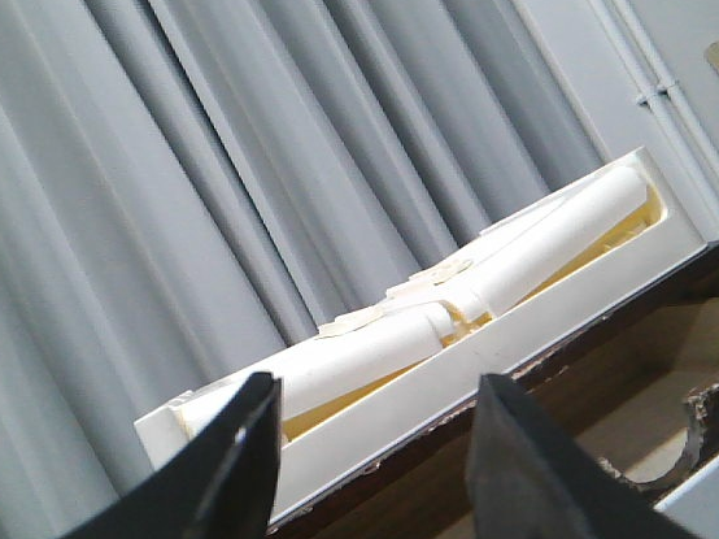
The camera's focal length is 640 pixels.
In this image, the depth of the spot at column 327, row 96 is roughly ninety-seven centimetres.
In this image, the depth of the spot at column 511, row 269 is roughly thirty-six centimetres.
In this image, the depth of the spot at column 436, row 288 is roughly thirty-nine centimetres.
In this image, the depth of the spot at column 571, row 196 is roughly thirty-nine centimetres.
In this image, the depth of the spot at column 219, row 330 is roughly eighty-five centimetres.
